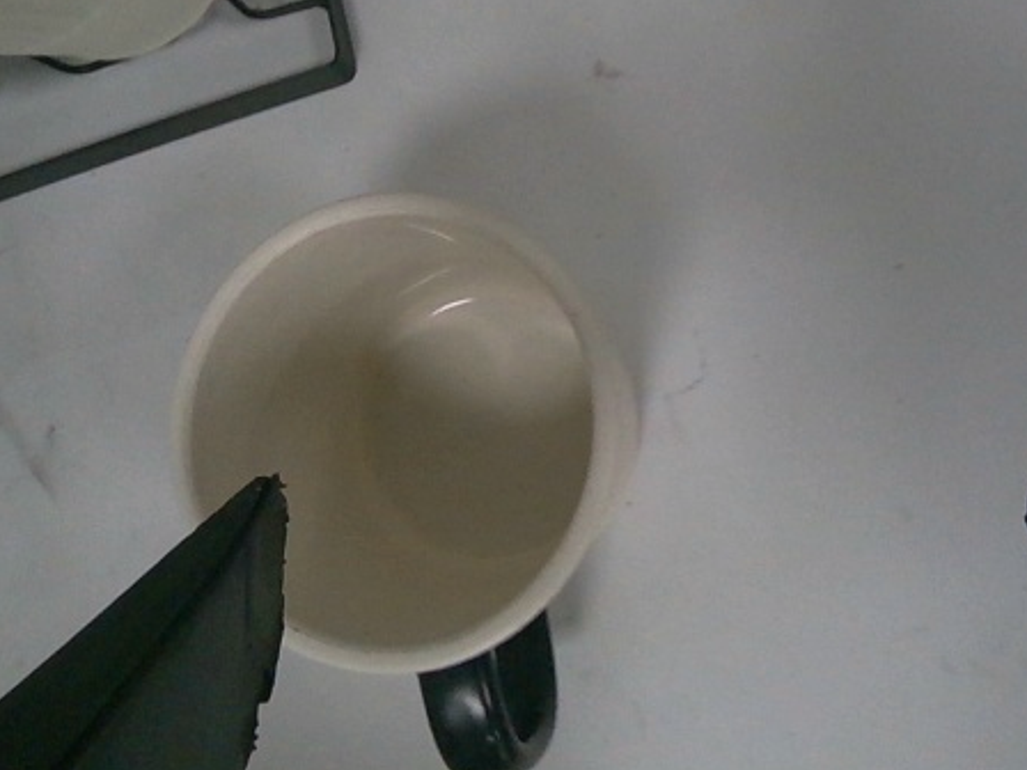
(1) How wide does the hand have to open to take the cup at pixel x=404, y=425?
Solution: 9.2 centimeters.
